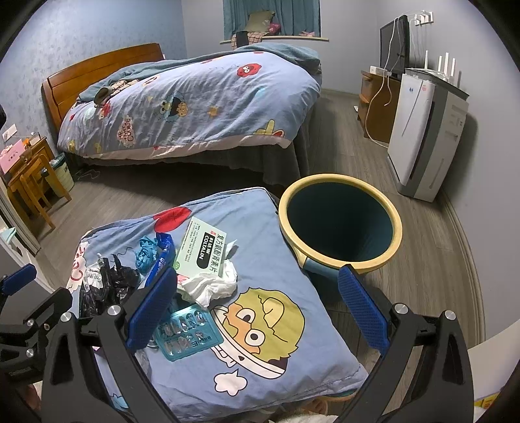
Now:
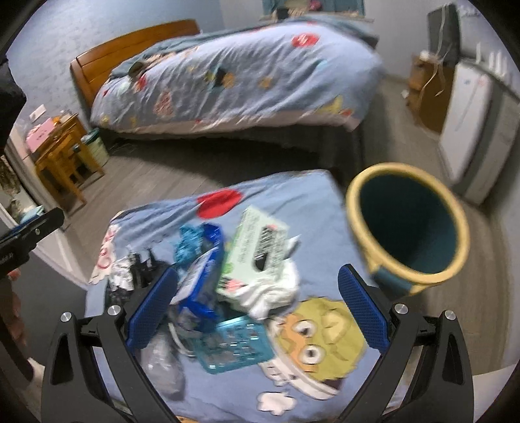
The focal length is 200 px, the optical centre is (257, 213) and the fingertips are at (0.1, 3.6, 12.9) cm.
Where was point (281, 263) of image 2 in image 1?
[223, 262]
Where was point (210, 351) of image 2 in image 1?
[168, 338]
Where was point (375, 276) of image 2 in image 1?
[305, 267]
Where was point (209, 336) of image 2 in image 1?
[166, 325]
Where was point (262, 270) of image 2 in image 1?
[206, 267]
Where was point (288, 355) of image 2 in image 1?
[235, 339]
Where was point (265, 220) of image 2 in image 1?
[207, 228]
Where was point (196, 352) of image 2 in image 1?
[157, 341]
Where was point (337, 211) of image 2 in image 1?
[271, 218]
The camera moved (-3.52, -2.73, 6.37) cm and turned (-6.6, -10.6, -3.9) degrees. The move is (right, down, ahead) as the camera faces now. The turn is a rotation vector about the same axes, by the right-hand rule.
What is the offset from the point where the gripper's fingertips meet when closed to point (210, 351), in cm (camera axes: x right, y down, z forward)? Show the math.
In image 1: (168, 338)
Lens distortion: significant, but it mostly cancels in the depth
Corrected for the turn = (168, 338) rotated by (6.6, 10.6, 3.9) degrees = (207, 297)
Shift in y = 297 - 351 = -54 px
Pixels from centre = 297 - 213 = 84 px
Depth = (focal length × move down - pixels from centre × move ahead) / shift = (200 × (-2.73) - 84 × 6.37) / (-54) = (-546 - 535.08) / (-54) = -1081.08 / (-54) = 20.0 cm
Right of the camera ≈ -5.8 cm
Down from the camera ≈ 17.1 cm
Offset = (right, down, depth) - fingertips = (-5.8, 17.1, 20.0) - (0.1, 3.6, 12.9) = (-5.9, 13.5, 7.1) cm
Between the fingers? no
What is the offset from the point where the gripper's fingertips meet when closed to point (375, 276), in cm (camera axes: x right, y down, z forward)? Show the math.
In image 1: (305, 267)
Lens distortion: too large to triangulate
Depth ≈ 22.9 cm
Right of the camera ≈ 16.2 cm
Down from the camera ≈ 8.6 cm
Offset = (right, down, depth) - fingertips = (16.2, 8.6, 22.9) - (0.1, 3.6, 12.9) = (16.1, 5.0, 10.0) cm
Between the fingers? no
